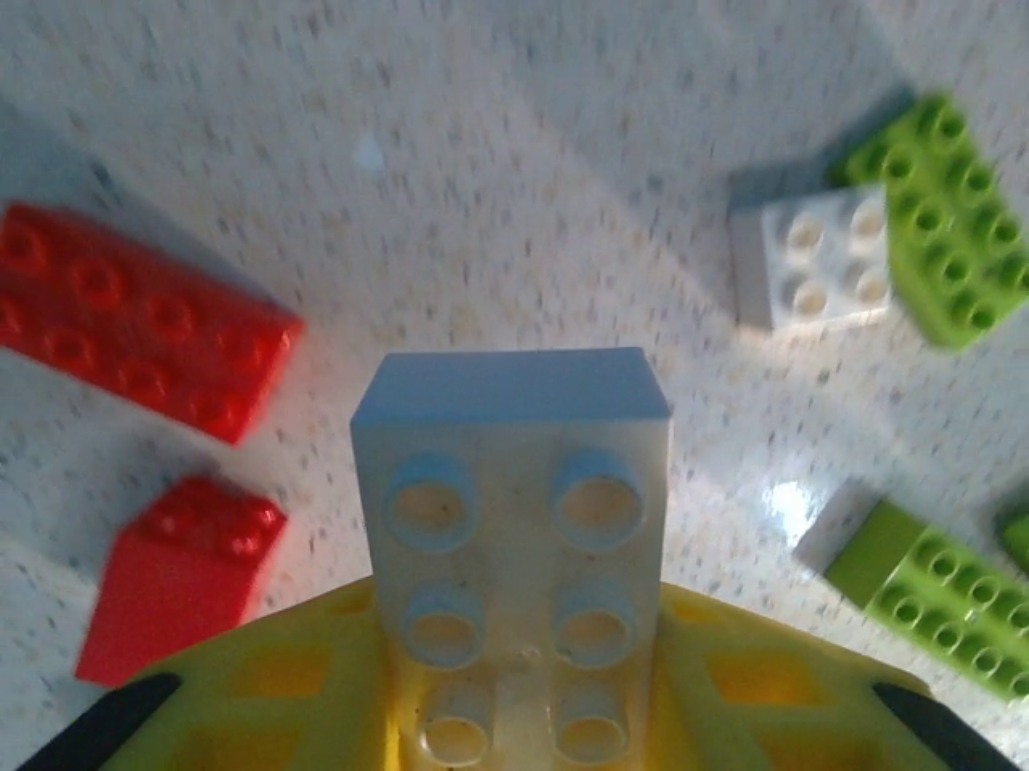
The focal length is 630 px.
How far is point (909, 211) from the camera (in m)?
0.158
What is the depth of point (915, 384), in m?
0.183
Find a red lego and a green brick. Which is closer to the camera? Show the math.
Red lego: pixel (187, 569), depth ≈ 13.9 cm
Green brick: pixel (959, 256), depth ≈ 16.0 cm
Compare the depths: 13.9 < 16.0
Closer to the camera: red lego
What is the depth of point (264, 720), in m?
0.057
